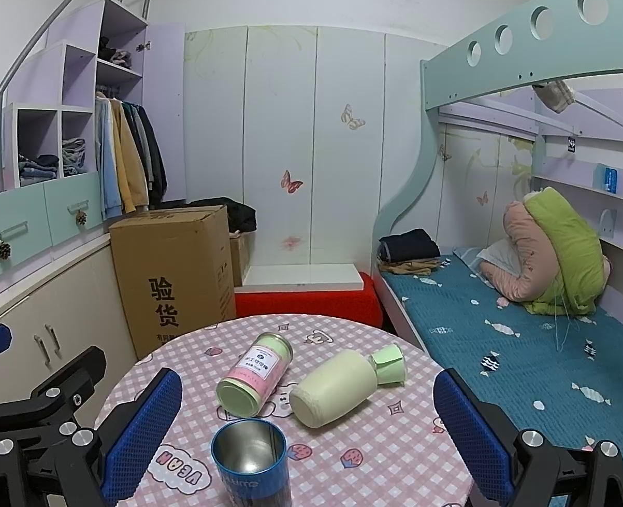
* **measured depth of pixel (254,149):** 179 centimeters
* **range to pixel (173,32):** 145 centimeters
* **range to pixel (147,47):** 144 centimeters
* **pixel (288,152) depth value:** 181 centimeters
* **pixel (165,325) z-depth:** 128 centimeters
* **pixel (535,179) range from camera:** 181 centimeters
* **depth of pixel (504,173):** 185 centimeters
